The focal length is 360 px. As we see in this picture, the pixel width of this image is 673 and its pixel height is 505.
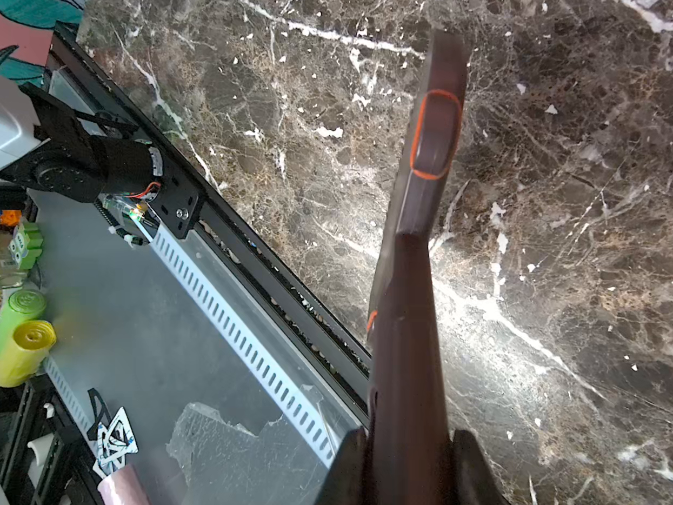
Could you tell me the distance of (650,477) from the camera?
223 mm

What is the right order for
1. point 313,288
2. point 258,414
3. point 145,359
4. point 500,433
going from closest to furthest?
1. point 500,433
2. point 313,288
3. point 258,414
4. point 145,359

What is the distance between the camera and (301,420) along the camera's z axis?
16.17 inches

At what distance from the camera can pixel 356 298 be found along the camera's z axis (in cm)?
36.0

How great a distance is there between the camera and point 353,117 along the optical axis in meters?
0.346

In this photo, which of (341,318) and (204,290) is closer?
(341,318)

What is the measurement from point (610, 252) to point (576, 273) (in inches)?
1.06

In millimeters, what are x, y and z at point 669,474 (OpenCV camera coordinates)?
(230, 145, 216)

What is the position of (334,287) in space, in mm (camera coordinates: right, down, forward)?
(2, 33, 375)

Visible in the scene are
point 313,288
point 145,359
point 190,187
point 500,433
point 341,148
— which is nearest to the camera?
point 500,433

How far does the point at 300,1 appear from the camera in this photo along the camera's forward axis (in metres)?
0.371

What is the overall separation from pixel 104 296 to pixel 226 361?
0.884ft

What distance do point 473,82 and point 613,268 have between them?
0.561ft

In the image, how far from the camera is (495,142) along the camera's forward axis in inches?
10.60

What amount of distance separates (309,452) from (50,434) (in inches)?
23.69

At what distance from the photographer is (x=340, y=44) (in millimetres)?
348

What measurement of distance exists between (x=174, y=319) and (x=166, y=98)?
0.876 ft

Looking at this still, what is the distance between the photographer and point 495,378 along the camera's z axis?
284mm

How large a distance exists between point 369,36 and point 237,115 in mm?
180

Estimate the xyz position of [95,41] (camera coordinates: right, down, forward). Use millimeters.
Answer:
(-334, -283, 590)

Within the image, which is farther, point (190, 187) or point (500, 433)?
point (190, 187)

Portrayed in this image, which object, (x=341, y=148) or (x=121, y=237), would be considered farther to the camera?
(x=121, y=237)

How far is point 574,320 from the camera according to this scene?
245mm
